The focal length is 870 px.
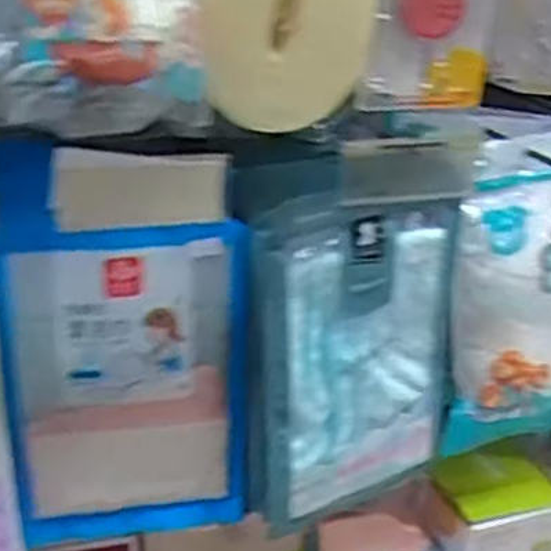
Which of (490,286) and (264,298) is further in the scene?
(490,286)

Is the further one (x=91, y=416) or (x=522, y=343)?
(x=522, y=343)

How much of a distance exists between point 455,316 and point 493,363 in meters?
0.058

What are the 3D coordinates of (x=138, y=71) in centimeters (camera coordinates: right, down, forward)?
(-6.6, -9.9, 42.7)

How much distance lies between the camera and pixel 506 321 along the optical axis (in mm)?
733

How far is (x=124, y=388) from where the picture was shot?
2.102 ft

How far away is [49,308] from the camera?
60.9cm

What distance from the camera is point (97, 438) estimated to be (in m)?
0.654

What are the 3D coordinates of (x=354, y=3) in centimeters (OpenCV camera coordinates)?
(5.1, -17.4, 56.0)

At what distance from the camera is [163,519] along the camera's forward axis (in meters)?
0.700

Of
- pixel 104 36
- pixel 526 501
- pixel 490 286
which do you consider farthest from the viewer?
pixel 526 501

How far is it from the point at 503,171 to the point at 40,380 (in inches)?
16.05

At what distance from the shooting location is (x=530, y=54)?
2.433 ft

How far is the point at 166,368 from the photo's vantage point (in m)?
0.641

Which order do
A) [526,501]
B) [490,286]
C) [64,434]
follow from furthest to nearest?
[526,501] > [490,286] > [64,434]

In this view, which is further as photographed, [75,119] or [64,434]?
[64,434]

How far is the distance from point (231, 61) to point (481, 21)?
0.266 meters

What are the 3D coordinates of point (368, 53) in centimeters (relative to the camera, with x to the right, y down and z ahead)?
(6.2, -14.9, 58.4)

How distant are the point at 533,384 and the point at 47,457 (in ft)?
1.370

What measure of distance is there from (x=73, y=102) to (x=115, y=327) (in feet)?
0.749

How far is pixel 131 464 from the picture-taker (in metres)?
0.669

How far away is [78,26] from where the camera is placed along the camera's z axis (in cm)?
41.4

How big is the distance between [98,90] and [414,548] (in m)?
0.631
